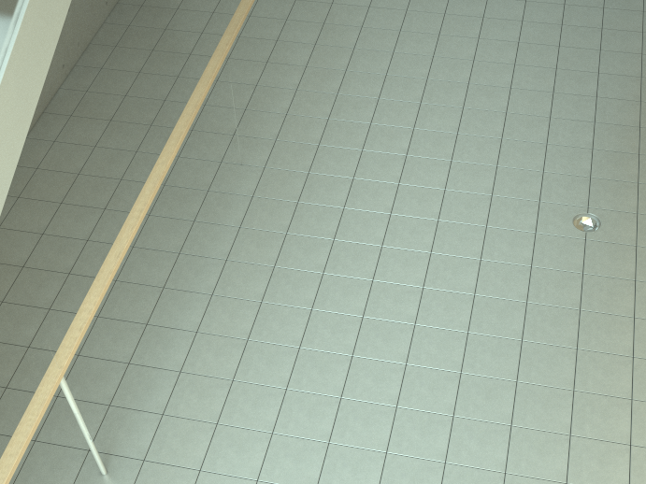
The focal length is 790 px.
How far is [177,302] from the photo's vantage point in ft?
16.8

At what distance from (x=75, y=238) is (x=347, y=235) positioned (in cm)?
182

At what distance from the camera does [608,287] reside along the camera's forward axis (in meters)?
5.14

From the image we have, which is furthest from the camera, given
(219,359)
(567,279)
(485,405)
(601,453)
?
(567,279)

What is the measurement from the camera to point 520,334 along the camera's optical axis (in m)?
4.85

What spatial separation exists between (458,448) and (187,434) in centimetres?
151

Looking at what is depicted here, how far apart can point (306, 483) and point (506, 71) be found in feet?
13.5

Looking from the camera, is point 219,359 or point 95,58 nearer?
point 219,359

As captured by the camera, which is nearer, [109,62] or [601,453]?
[601,453]

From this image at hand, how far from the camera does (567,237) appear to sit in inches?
216

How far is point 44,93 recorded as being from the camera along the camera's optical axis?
671cm

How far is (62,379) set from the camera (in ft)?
11.9

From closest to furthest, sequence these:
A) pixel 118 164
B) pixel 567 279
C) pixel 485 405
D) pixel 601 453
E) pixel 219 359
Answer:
pixel 601 453 < pixel 485 405 < pixel 219 359 < pixel 567 279 < pixel 118 164

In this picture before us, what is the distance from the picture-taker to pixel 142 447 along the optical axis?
4.27 meters

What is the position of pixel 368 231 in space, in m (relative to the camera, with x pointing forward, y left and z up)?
(5.58, -0.30, 0.06)

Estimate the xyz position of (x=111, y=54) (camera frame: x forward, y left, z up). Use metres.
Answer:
(7.27, 1.72, 1.44)

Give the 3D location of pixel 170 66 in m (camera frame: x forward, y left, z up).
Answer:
(7.11, 1.22, 1.33)

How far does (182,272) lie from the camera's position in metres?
5.32

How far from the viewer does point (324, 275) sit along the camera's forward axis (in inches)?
208

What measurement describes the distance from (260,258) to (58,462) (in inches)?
74.9

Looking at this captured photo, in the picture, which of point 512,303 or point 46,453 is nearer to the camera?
point 46,453

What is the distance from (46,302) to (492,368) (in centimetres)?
280

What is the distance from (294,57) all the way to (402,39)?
2.96 feet
